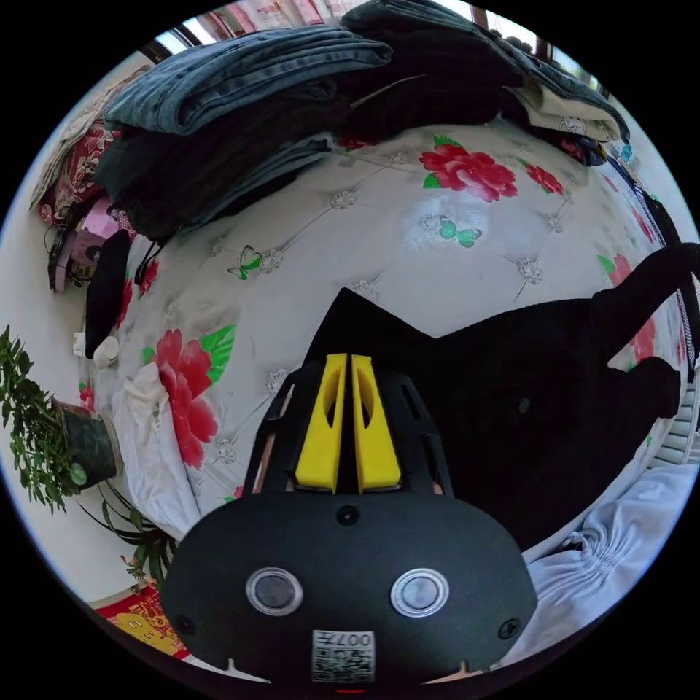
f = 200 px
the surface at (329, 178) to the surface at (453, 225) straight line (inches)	8.1
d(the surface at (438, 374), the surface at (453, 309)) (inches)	2.9
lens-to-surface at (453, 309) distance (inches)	8.1
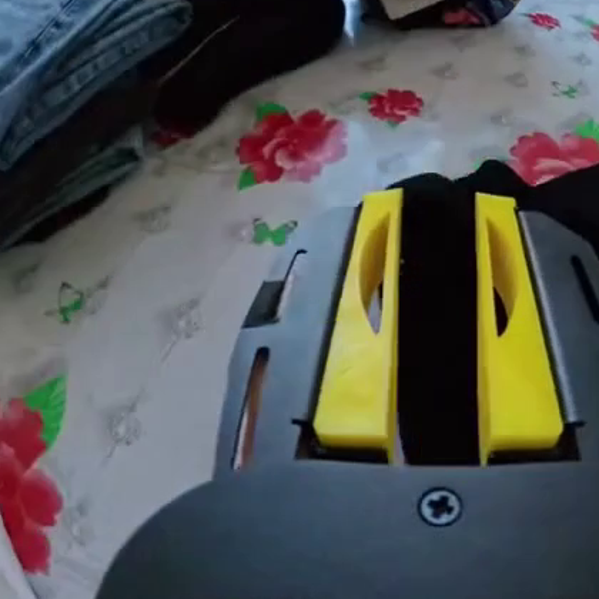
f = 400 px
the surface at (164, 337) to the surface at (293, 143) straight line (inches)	12.7
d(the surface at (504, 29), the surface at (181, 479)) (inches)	38.9
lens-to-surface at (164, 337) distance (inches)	18.5
